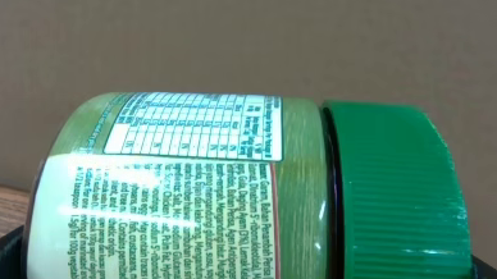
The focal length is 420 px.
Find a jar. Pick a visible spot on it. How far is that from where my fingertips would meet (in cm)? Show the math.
Where the fingertips would meet: at (226, 248), depth ≈ 9.5 cm
Jar: at (259, 211), depth ≈ 7.1 cm
Forward = object depth − fingertip depth = 7.1 − 9.5 = -2.4 cm
Right of the fingertips ≈ 0.6 cm
Down from the fingertips ≈ -1.5 cm
Total distance = √(forward² + right² + down²) = √((-2.4)² + 0.6² + (-1.5)²) = 2.9 cm
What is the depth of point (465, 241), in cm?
7.3
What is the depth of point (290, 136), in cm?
8.1
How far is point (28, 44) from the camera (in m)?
0.226
